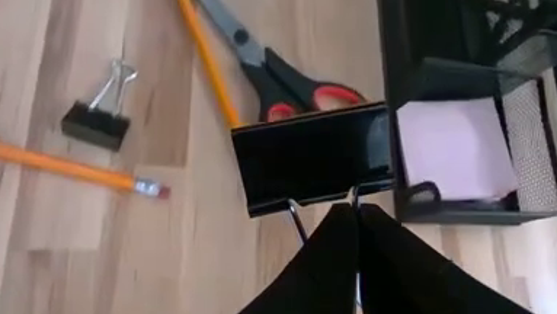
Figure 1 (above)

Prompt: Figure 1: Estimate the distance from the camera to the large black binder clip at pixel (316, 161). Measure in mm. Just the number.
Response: 110

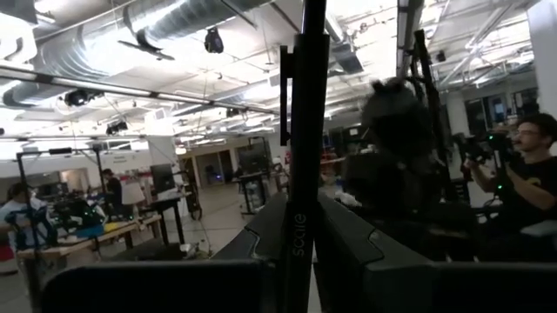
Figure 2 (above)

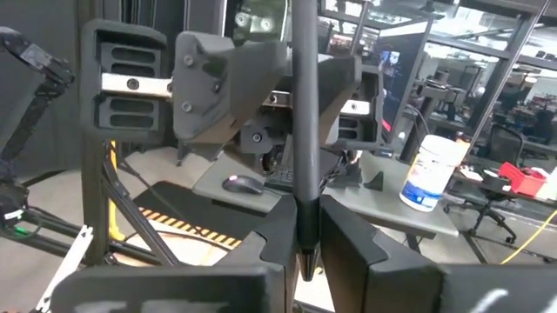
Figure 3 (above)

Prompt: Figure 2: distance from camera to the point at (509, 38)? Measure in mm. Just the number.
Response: 4853

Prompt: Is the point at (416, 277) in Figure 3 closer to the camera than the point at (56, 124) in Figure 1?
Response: Yes.

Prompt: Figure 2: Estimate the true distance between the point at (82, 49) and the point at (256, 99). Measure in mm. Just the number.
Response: 3416

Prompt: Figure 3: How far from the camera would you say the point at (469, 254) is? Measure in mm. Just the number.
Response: 2526

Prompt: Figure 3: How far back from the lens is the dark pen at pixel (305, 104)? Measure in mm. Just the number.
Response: 100

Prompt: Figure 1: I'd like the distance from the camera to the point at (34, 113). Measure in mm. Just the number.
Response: 274

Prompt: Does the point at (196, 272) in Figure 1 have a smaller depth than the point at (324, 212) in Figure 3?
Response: No.

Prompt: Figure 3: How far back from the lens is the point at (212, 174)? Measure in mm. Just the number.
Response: 947

